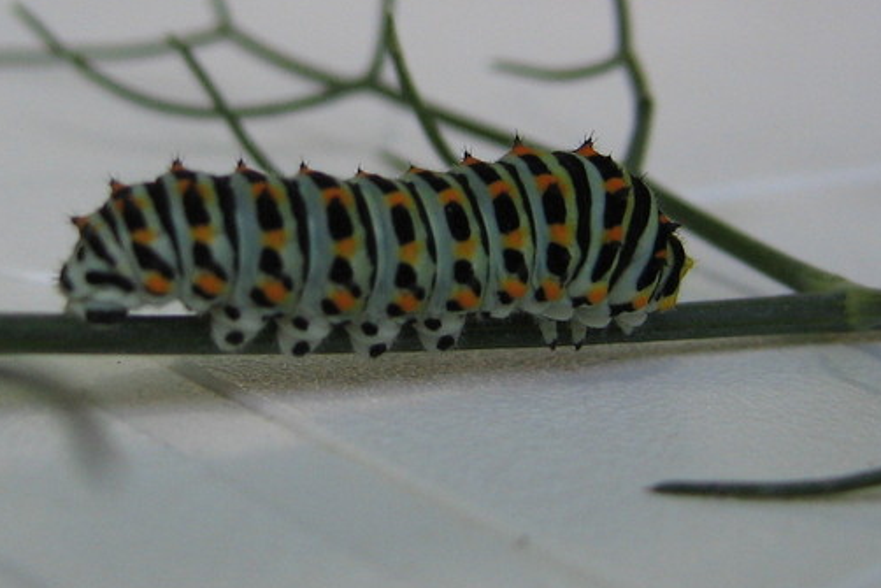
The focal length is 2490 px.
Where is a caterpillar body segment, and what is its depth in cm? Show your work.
Location: (381, 251)
Opposite edges: (65, 262), (681, 241)
Apparent size = sqrt((681 - 65)**2 + (262 - 241)**2) = 616 px
Actual size ~ 3.1 cm
Distance = focal length * actual size / apparent size = 2490 * 3.1 / 616 = 12.5 cm
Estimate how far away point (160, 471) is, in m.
0.122
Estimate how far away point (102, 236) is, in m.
0.122
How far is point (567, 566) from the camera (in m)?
0.118
